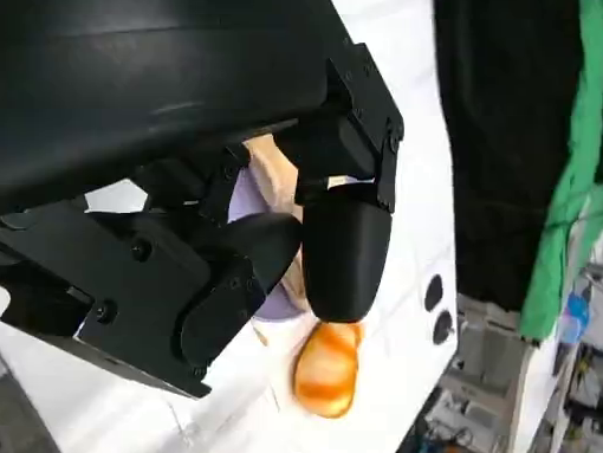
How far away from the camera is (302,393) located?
1.458ft

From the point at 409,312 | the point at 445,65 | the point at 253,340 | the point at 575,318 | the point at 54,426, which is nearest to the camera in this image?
the point at 54,426

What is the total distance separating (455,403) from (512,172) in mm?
1819

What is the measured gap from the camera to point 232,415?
0.39 meters

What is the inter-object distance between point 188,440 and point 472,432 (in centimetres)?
225.1

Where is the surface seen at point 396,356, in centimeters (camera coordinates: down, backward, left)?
(17.4, -61.3, -12.7)

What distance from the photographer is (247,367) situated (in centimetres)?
39.6

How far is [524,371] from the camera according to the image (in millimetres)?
1059

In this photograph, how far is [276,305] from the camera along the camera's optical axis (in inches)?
14.99

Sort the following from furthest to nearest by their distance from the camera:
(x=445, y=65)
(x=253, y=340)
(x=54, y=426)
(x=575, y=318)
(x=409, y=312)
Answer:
(x=575, y=318)
(x=445, y=65)
(x=409, y=312)
(x=253, y=340)
(x=54, y=426)

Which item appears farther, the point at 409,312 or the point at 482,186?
the point at 482,186

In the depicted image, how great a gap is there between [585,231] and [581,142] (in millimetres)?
326

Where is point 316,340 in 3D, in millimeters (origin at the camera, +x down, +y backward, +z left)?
(110, -452, -15)

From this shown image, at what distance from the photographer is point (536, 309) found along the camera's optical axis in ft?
3.06

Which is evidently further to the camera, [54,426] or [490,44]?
[490,44]

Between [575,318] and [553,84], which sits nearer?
[553,84]

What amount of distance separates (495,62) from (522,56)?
4.2 centimetres

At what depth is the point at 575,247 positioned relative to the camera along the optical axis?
3.227ft

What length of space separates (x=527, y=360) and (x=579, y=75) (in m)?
0.64

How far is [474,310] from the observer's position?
106.2 centimetres

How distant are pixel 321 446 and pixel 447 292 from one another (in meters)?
0.32

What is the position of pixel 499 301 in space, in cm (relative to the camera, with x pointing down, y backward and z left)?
(16.5, -99.6, -43.6)

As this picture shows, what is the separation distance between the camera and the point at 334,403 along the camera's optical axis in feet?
1.47
